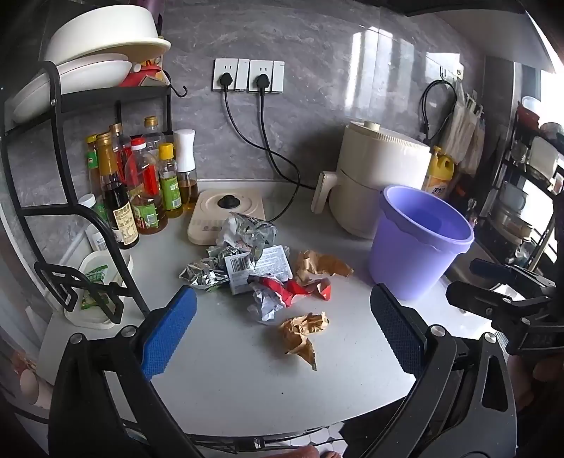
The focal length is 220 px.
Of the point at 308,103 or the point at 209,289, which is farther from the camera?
the point at 308,103

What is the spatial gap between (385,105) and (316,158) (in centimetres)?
28.2

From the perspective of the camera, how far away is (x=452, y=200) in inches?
27.40

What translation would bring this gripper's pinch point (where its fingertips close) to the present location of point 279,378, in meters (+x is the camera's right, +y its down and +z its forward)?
(-0.003, 0.165, 0.102)

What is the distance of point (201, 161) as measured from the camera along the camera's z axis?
55.3 cm

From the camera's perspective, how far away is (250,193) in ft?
1.912

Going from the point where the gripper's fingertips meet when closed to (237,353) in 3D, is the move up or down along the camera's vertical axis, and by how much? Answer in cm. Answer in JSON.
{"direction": "down", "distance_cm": 14.0}

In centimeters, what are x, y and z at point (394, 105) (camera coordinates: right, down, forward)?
(35.1, -37.5, 52.8)

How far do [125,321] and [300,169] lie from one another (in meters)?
0.569

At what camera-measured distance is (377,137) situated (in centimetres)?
38.2

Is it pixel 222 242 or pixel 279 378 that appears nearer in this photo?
pixel 279 378

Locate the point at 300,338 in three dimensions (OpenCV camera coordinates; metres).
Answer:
(0.025, 0.145, 0.253)

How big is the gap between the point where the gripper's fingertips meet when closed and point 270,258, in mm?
235

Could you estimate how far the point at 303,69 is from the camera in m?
0.450

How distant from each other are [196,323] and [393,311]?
29.3cm

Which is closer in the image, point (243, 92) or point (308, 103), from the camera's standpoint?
point (243, 92)

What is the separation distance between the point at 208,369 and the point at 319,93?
0.635m

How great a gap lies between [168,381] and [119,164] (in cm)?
45.1

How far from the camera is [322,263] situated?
0.405m

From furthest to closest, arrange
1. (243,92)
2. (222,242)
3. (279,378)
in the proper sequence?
(243,92), (222,242), (279,378)

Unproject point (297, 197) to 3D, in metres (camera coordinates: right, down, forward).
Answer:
(0.048, -0.086, 0.643)

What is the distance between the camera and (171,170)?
1.472 ft

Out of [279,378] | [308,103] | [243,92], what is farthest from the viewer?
[308,103]

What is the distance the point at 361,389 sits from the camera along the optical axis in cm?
21.8

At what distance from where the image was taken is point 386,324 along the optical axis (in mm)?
88

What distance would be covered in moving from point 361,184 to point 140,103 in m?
0.589

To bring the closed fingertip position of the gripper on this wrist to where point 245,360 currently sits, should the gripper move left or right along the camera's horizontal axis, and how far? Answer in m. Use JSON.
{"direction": "left", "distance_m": 0.048}
